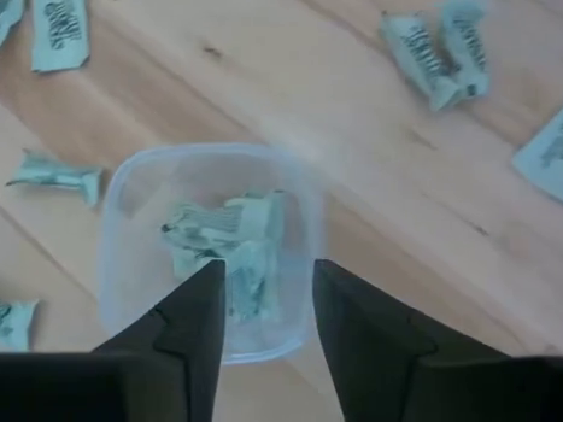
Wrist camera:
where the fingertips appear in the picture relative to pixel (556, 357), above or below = above
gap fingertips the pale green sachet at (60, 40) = 210 millimeters
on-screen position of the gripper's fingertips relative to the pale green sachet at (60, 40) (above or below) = below
